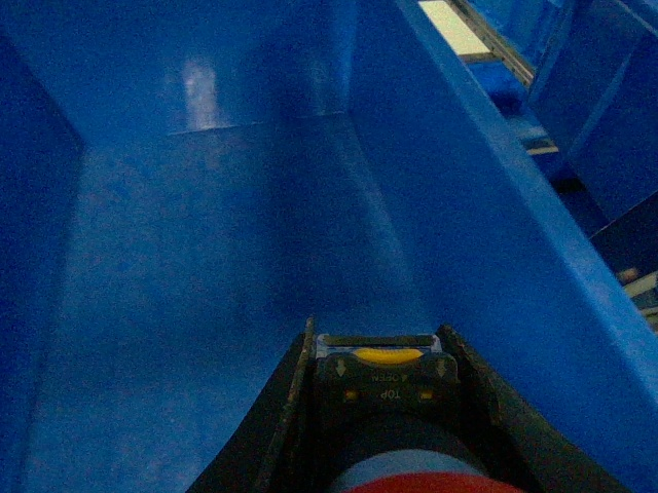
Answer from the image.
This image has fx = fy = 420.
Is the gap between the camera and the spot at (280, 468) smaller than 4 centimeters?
no
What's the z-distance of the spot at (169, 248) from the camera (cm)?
around 38.8 centimeters
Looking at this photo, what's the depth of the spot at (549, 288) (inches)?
around 7.4 inches
